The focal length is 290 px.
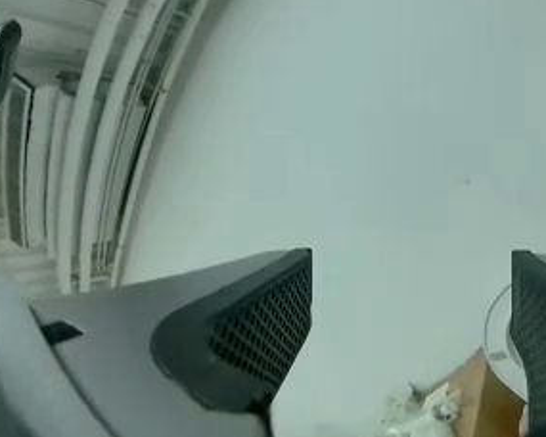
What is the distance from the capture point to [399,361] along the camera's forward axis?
1001 millimetres

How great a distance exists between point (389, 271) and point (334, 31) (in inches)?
34.08

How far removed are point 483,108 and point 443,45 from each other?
23.9 cm

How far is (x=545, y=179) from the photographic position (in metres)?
0.540

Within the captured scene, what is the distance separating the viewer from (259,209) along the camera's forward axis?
1.290 meters

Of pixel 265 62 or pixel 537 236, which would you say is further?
pixel 265 62

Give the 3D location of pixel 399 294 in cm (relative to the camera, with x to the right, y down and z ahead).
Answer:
(38.8, 26.8, 93.1)

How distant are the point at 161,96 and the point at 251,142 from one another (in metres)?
0.691

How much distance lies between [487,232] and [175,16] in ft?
5.678

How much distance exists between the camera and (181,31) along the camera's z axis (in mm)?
1419

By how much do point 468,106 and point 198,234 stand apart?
1.413 meters

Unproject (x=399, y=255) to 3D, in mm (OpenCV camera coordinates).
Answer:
(384, 136, 897)

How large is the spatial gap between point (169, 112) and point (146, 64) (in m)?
0.303

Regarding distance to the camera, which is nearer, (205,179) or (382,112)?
(382,112)

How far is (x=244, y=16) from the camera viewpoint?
1202 millimetres

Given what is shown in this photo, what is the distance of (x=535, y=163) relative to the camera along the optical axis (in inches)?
21.58

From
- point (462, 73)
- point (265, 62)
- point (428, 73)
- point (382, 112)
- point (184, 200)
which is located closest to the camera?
point (462, 73)

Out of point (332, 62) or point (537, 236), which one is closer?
point (537, 236)

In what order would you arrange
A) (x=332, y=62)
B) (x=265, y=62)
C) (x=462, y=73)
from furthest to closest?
(x=265, y=62) > (x=332, y=62) > (x=462, y=73)

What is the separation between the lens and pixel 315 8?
0.930 m

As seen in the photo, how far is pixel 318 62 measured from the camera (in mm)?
959

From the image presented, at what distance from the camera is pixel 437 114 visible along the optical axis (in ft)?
2.315

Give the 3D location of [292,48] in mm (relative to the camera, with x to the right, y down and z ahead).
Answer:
(34, -647, 1035)
